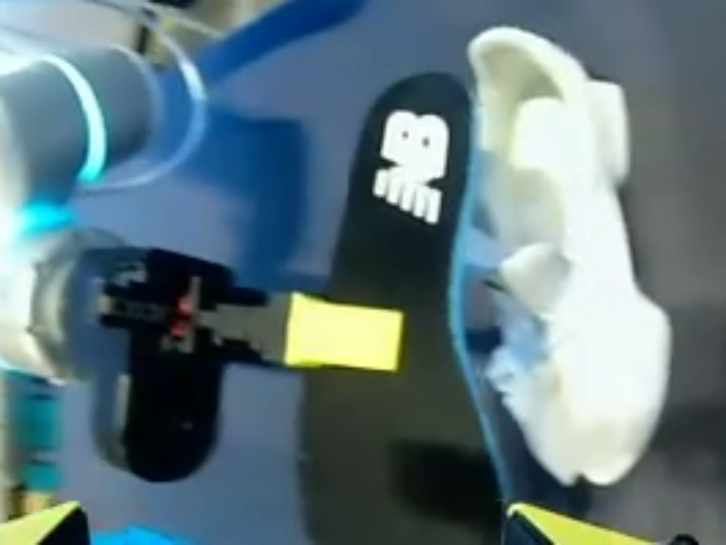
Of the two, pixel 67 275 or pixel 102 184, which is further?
pixel 102 184

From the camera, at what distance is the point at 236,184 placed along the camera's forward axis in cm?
64.3

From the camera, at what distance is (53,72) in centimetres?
34.0

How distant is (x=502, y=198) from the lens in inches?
13.57

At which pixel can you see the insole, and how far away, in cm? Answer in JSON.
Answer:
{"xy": [387, 420], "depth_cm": 21.4}

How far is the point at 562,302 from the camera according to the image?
0.294 meters

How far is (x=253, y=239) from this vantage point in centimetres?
61.4

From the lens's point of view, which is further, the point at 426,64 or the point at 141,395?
the point at 426,64

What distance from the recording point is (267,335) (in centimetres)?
22.1

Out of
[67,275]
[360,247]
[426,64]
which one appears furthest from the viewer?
[426,64]

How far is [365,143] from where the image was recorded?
0.861 feet

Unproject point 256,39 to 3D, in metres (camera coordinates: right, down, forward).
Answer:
(-0.124, -0.284, 0.656)

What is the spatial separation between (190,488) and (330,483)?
0.486 m

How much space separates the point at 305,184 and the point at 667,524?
44.5cm

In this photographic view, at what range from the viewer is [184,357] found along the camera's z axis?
25.3 cm

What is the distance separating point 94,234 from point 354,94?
0.315 m

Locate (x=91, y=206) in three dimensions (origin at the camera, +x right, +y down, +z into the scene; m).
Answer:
(-0.445, -0.113, 0.880)

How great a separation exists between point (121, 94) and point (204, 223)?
306 millimetres
